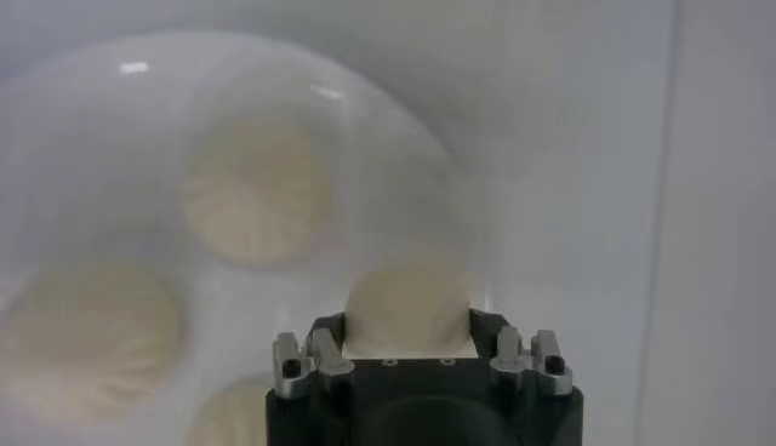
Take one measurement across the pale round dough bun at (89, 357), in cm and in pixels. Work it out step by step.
Real size ≈ 8.9 cm
Opposite edges: (89, 266), (89, 423)
Size in the image = 423 - 266 = 157 px
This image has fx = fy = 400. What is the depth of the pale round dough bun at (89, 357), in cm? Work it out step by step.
Depth = focal length * real size / size in the image = 400 * 8.9 / 157 = 22.7 cm
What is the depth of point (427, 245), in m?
0.278
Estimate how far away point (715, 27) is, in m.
0.327
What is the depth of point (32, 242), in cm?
21.0
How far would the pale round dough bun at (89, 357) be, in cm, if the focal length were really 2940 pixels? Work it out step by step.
Depth = focal length * real size / size in the image = 2940 * 8.9 / 157 = 166.7 cm
